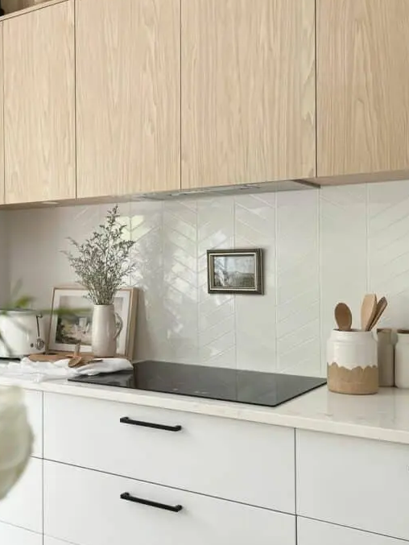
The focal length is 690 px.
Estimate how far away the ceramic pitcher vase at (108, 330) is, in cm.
265.4
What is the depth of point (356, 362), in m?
2.00
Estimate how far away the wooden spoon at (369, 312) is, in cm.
208.0
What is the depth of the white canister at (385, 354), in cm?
212.9
